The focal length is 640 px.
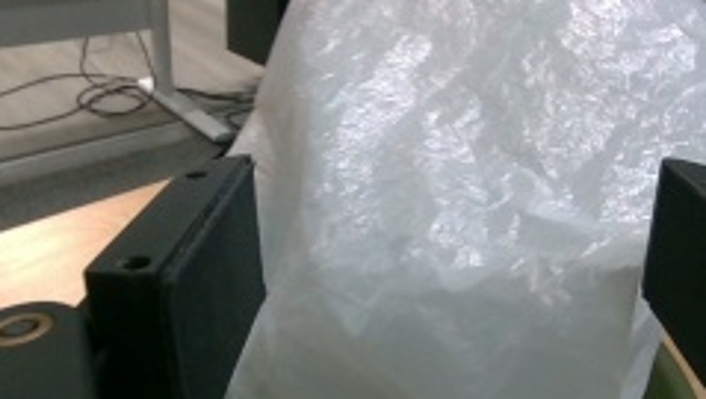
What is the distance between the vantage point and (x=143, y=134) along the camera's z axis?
201.4 centimetres

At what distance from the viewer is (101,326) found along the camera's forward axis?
74mm

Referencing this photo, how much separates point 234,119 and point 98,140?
433 mm

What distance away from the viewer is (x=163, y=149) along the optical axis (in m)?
1.997

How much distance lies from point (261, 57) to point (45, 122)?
69.0 cm

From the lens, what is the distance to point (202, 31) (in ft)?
9.405

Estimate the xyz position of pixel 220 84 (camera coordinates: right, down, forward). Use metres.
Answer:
(-0.477, -0.419, 2.409)

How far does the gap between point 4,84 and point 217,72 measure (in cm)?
69.4

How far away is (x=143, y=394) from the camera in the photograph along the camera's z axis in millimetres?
77

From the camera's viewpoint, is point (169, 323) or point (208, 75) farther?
point (208, 75)

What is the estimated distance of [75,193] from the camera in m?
1.755

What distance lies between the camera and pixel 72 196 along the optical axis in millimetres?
1744

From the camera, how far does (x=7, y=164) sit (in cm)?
178.9

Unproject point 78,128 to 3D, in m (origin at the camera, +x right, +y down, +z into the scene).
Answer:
(-0.824, -0.213, 2.029)

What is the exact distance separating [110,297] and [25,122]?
219.1 centimetres

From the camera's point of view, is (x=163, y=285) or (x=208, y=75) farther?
(x=208, y=75)
